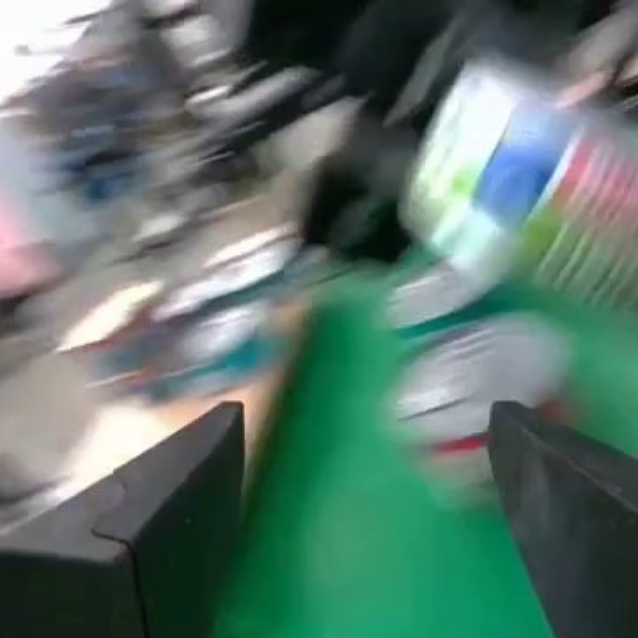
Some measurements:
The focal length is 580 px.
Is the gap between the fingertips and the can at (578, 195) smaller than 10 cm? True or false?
True.
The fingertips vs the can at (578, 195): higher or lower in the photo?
Lower.
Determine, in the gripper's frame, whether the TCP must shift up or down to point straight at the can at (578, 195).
Up.
